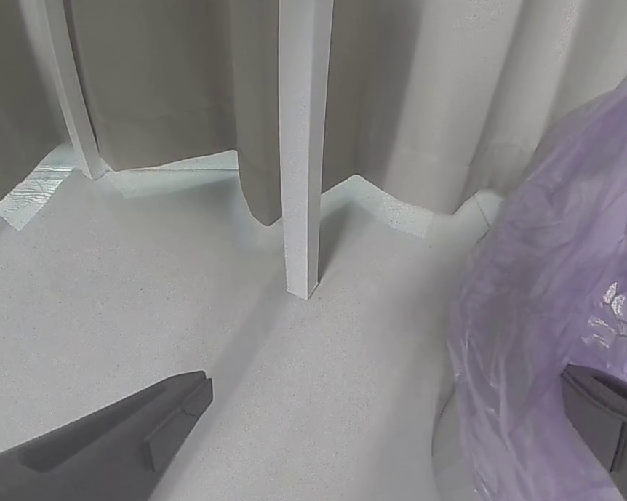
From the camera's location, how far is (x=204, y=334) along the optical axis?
15.48 inches

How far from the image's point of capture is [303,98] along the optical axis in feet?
0.798

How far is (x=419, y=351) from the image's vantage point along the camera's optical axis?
0.383m

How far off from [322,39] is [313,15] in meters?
0.021

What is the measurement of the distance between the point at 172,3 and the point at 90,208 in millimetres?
302

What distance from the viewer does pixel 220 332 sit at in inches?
15.56

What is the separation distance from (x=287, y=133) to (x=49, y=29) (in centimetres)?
36.5

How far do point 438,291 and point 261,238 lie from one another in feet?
0.745

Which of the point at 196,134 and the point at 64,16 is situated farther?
the point at 196,134

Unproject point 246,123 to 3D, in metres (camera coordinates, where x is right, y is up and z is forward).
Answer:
(-0.072, 0.130, 0.378)

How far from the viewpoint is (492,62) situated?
312mm

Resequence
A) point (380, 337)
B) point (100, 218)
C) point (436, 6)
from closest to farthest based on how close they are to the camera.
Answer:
point (436, 6) → point (380, 337) → point (100, 218)

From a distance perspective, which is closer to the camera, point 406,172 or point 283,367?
point 283,367

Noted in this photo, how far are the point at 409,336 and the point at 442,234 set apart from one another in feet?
0.540

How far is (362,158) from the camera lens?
1.602 ft

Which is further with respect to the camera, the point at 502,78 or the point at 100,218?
the point at 100,218

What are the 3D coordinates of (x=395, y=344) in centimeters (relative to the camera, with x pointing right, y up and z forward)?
(8.4, -10.0, 38.9)

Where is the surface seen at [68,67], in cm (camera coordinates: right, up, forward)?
(-32.2, 21.8, 40.7)

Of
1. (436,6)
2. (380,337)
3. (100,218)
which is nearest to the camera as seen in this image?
(436,6)

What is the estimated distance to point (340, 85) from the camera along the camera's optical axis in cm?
38.5

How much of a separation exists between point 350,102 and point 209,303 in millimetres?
278

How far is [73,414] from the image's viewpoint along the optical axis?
33.2 centimetres

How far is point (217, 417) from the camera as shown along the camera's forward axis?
0.342 metres
